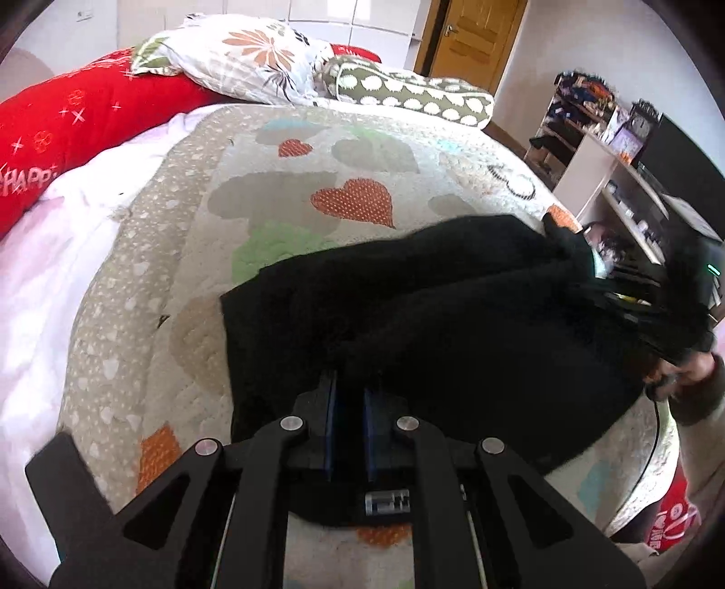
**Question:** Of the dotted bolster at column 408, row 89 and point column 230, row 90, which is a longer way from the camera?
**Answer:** The dotted bolster at column 408, row 89.

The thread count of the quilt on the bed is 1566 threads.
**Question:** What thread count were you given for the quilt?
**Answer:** 1566 threads

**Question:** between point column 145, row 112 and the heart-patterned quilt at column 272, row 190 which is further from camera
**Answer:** Point column 145, row 112.

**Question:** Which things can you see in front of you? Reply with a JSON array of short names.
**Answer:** ["black cloth", "patterned quilt", "red pillow", "floral pillow", "green bolster", "white sheet", "bead bracelet", "wooden door", "shelves", "black gripper", "hand"]

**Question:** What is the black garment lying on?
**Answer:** The patterned quilt on the bed

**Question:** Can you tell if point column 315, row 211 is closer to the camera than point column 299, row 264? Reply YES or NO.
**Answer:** NO.

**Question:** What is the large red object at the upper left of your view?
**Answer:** A red pillow

